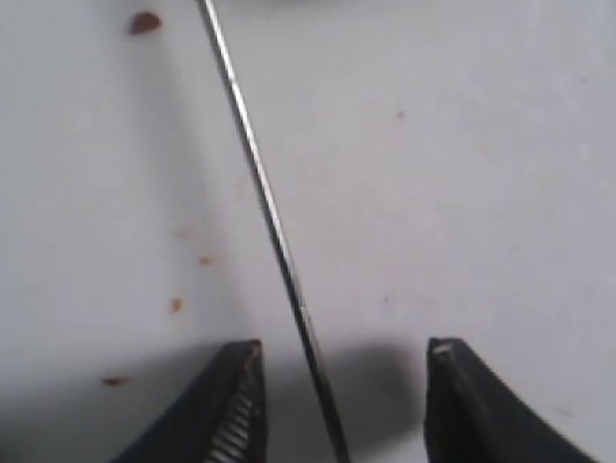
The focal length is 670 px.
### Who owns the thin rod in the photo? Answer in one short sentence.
The photo can't show who owns the rod.

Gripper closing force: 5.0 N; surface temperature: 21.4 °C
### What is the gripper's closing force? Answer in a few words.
5.0 N

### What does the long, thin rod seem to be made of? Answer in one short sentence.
It seems to be made of shiny metal.

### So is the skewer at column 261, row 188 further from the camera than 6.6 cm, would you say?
Yes

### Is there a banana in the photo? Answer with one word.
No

